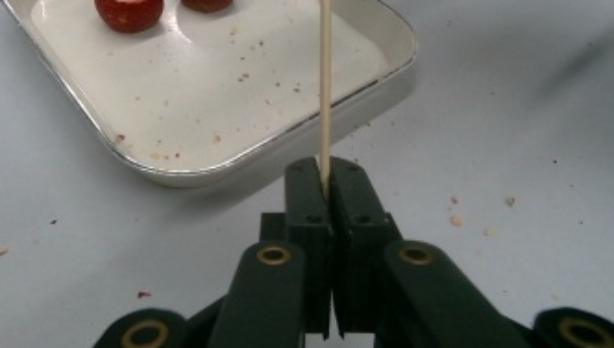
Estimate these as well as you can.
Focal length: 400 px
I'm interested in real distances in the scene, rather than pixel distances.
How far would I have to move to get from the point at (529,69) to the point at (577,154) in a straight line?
2.4 inches

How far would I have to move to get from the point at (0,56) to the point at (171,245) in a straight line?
4.6 inches

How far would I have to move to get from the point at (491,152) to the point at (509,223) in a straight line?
1.4 inches

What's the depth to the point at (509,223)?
6.4 inches

